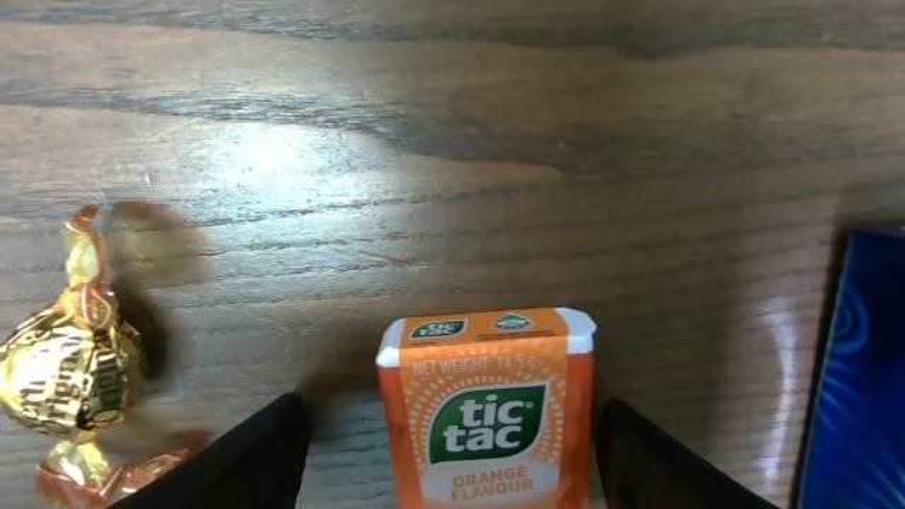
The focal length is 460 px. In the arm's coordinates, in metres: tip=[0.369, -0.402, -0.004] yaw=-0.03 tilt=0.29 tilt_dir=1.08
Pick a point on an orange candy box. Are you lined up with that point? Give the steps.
Orange candy box: at (485, 410)
Where the gripper would land: (443, 425)
Offset right in the image: about 0.008 m
Offset up in the image: about 0.010 m
Image right, in the arm's axes = (cos(yaw), sin(yaw)) = (cos(-0.03), sin(-0.03)) = (1.000, -0.030)
Image up, in the arm's axes = (-sin(yaw), cos(yaw)) = (0.030, 1.000)
Move = offset right * image right + offset up * image up = 0.008 * (1.000, -0.030) + 0.010 * (0.030, 1.000) = (0.008, 0.010) m
New position = tip + move = (0.369, -0.402) + (0.008, 0.010) = (0.377, -0.392) m
Distance to move = sqrt(0.008^2 + 0.010^2) = 0.013 m
Lined up (within 0.02 m)? 0.013 < 0.02, so yes
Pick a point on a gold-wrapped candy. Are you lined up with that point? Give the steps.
Gold-wrapped candy: at (64, 369)
Where the gripper would land: (443, 425)
Offset right in the image: about -0.070 m
Offset up in the image: about 0.018 m
Image right, in the arm's axes = (cos(yaw), sin(yaw)) = (cos(-0.03), sin(-0.03)) = (1.000, -0.030)
Image up, in the arm's axes = (-sin(yaw), cos(yaw)) = (0.030, 1.000)
Move = offset right * image right + offset up * image up = -0.070 * (1.000, -0.030) + 0.018 * (0.030, 1.000) = (-0.069, 0.020) m
New position = tip + move = (0.369, -0.402) + (-0.069, 0.020) = (0.300, -0.382) m
Distance to move = sqrt((-0.069)^2 + 0.020^2) = 0.072 m
Lined up (within 0.02 m)? 0.072 >= 0.02, so no
